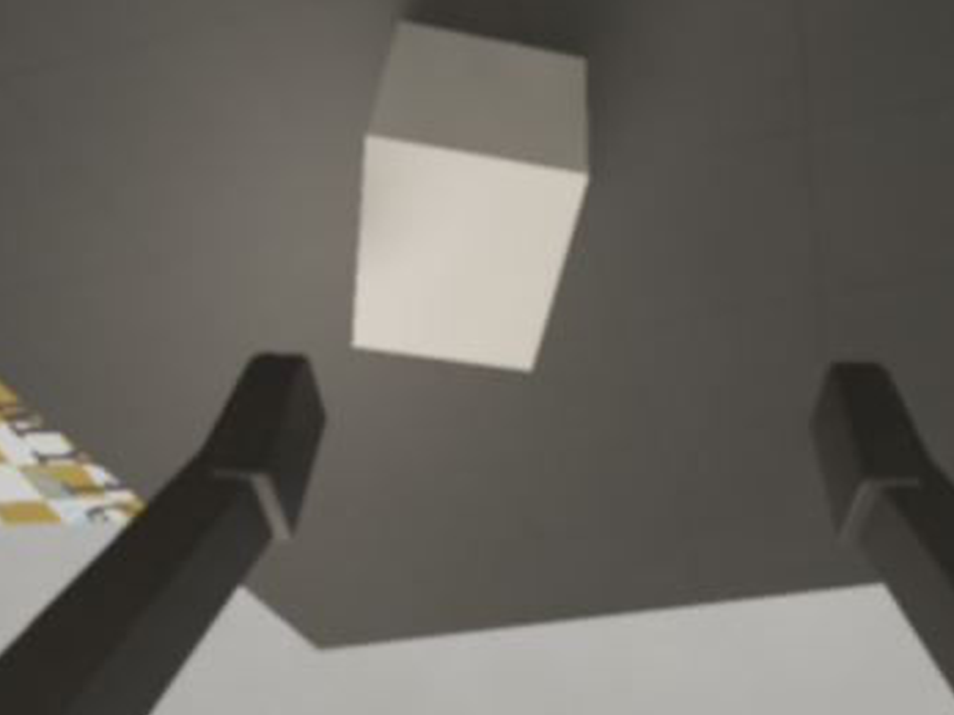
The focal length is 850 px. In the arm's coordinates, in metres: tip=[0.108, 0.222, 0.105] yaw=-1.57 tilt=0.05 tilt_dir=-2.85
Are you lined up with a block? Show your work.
Block: pixel (468, 196)
Going straight down, the gripper lands at: (570, 180)
Offset right in the picture ≈ -0.018 m
Offset up in the picture ≈ 0.025 m
Picture right, in the arm's axes = (cos(yaw), sin(yaw)) = (cos(-1.57), sin(-1.57)) = (0.001, -1.000)
Picture up, in the arm's axes = (-sin(yaw), cos(yaw)) = (1.000, 0.001)
Move = offset right * picture right + offset up * picture up = -0.018 * (0.001, -1.000) + 0.025 * (1.000, 0.001) = (0.025, 0.018) m
Target = tip + move = (0.108, 0.222) + (0.025, 0.018) = (0.133, 0.240) m
Distance to move = sqrt(0.025^2 + 0.018^2) = 0.031 m
Lined up (within 0.02 m)? 0.031 >= 0.02, so no
